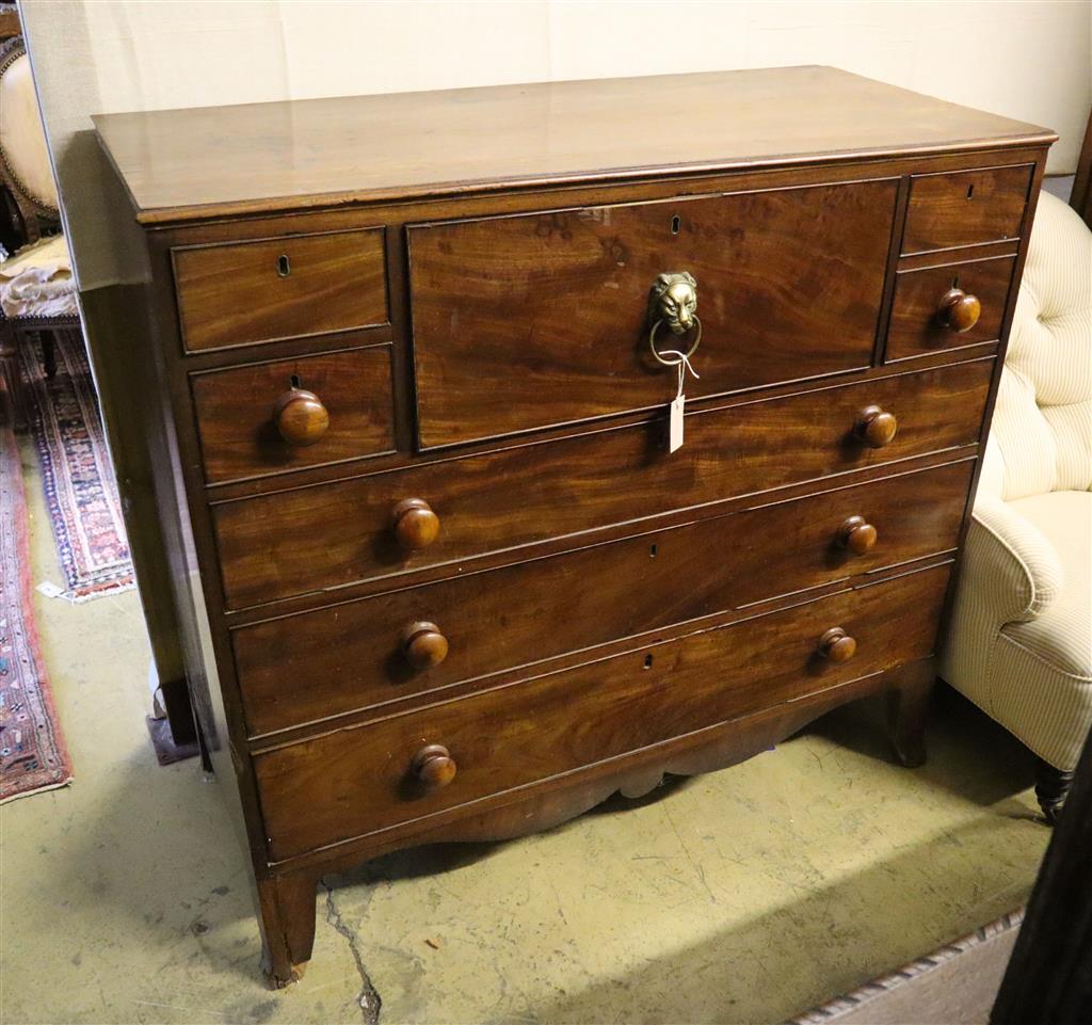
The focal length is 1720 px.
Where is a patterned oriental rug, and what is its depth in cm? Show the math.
Position in the image: (78, 475)
Edges: (53, 332), (101, 594)
Apparent size = √((101 - 53)² + (594 - 332)²) = 266 px
Actual size ≈ 58.0 cm
Distance = focal length × actual size / apparent size = 1720 × 58.0 / 266 = 375.0 cm
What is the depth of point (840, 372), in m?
2.306
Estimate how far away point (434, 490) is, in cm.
212.9
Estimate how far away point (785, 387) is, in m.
2.279
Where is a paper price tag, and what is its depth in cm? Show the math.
Position in the image: (677, 402)
Edges: (673, 451), (681, 353)
Apparent size = √((681 - 673)² + (451 - 353)²) = 98 px
Actual size ≈ 12.6 cm
Distance = focal length × actual size / apparent size = 1720 × 12.6 / 98 = 221.1 cm
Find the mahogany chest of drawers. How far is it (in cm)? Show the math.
Position in the image: (542, 435)
Edges: (188, 612), (1033, 198)
Apparent size = √((1033 - 188)² + (612 - 198)²) = 941 px
Actual size ≈ 120.9 cm
Distance = focal length × actual size / apparent size = 1720 × 120.9 / 941 = 221.0 cm
